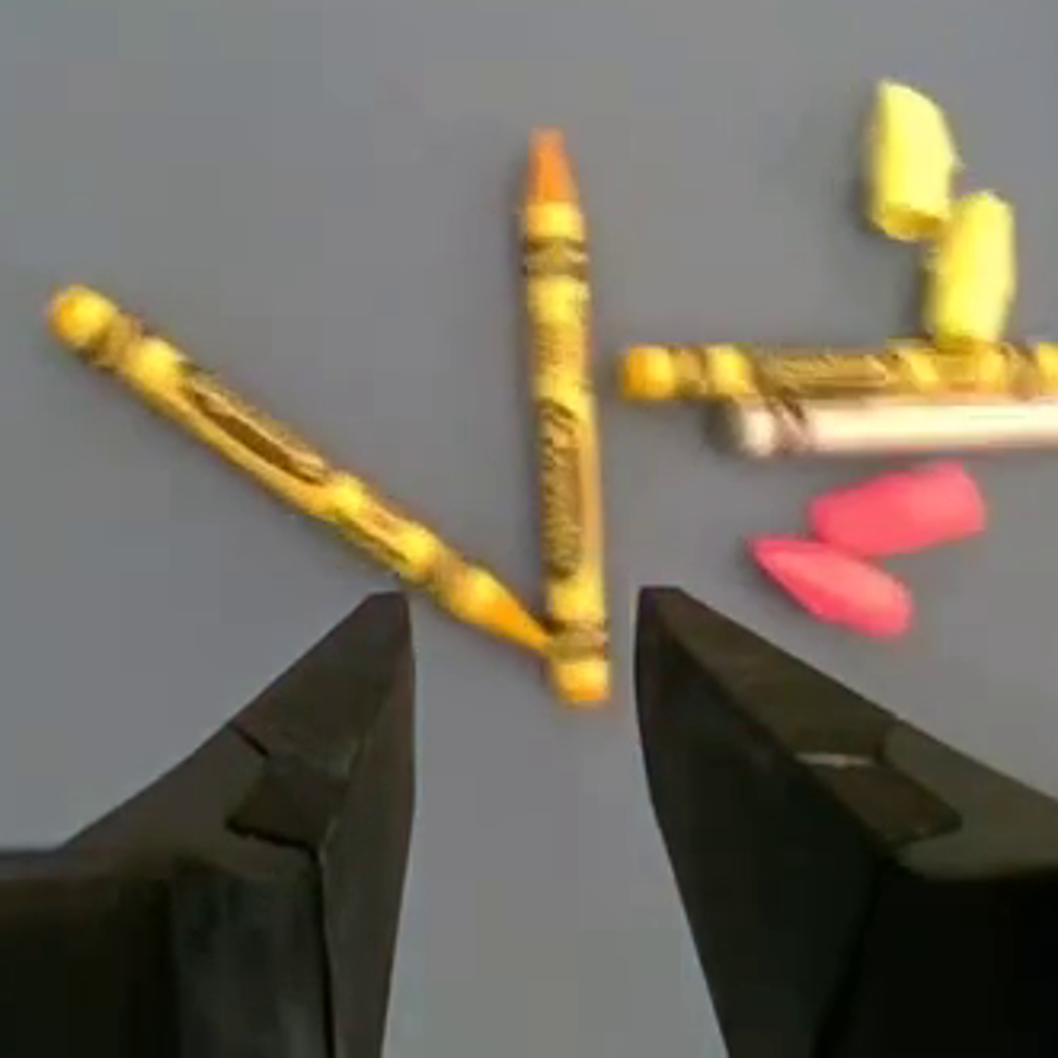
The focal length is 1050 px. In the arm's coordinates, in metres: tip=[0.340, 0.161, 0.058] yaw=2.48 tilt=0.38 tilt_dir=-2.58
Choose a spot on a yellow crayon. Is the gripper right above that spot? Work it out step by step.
Yellow crayon: pixel (100, 334)
Spot straight below the gripper: (447, 603)
Offset right in the image ≈ -0.052 m
Offset up in the image ≈ 0.039 m
Image right, in the arm's axes = (cos(yaw), sin(yaw)) = (cos(2.48), sin(2.48)) = (-0.789, 0.614)
Image up, in the arm's axes = (-sin(yaw), cos(yaw)) = (-0.614, -0.789)
Move = offset right × image right + offset up × image up = -0.052 × (-0.789, 0.614) + 0.039 × (-0.614, -0.789) = (0.017, -0.063) m
Target = tip + move = (0.340, 0.161) + (0.017, -0.063) = (0.357, 0.098) m
Distance to move = √(0.017² + (-0.063)²) = 0.065 m
Lined up (within 0.02 m)? 0.065 ≥ 0.02, so no
